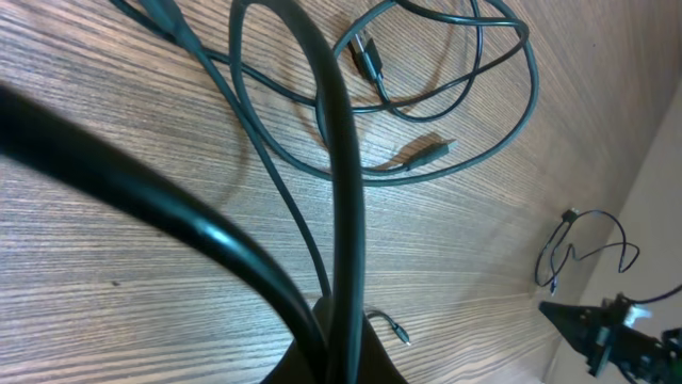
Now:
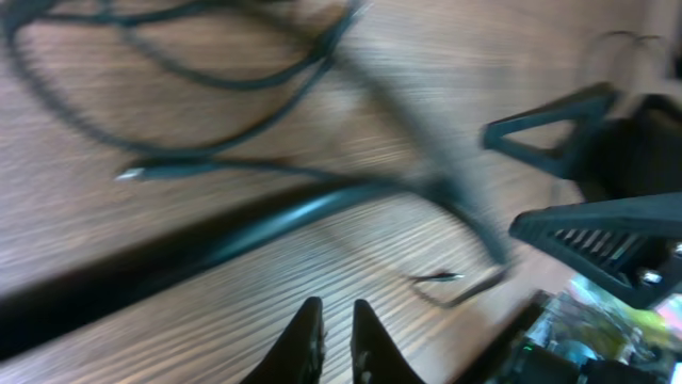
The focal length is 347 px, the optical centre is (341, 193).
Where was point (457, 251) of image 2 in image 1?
[437, 346]
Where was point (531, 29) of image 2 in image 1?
[545, 185]
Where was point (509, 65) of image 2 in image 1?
[523, 208]
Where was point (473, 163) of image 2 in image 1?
[474, 276]
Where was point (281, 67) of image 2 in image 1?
[386, 164]
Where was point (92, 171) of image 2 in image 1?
[249, 199]
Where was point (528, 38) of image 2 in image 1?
[541, 192]
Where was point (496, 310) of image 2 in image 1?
out of view
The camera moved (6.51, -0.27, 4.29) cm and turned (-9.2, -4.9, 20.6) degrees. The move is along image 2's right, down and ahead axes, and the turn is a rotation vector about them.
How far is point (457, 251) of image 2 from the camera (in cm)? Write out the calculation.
Same point in image 1: (437, 346)
Lens distortion: small
With the camera's turn undone = (437, 346) rotated by (9.2, 4.9, -20.6) degrees = (502, 241)
Parallax in x = 502 − 457 = 45 px
Pixels from centre = 502 − 341 = 161 px
Depth = (focal length × move right − pixels from centre × move ahead) ÷ parallax = (347 × 6.51 − 161 × 4.29) ÷ 45 = (2258.97 − 690.69) ÷ 45 = 1568.28 ÷ 45 = 34.9 cm
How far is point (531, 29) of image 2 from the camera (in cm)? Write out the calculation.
Same point in image 1: (545, 185)
Lens distortion: small
With the camera's turn undone = (545, 185) rotated by (9.2, 4.9, -20.6) degrees = (567, 43)
Parallax in x = 567 − 531 = 36 px
Pixels from centre = 567 − 341 = 226 px
Depth = (focal length × move right − pixels from centre × move ahead) ÷ parallax = (347 × 6.51 − 226 × 4.29) ÷ 36 = (2258.97 − 969.54) ÷ 36 = 1289.43 ÷ 36 = 35.8 cm
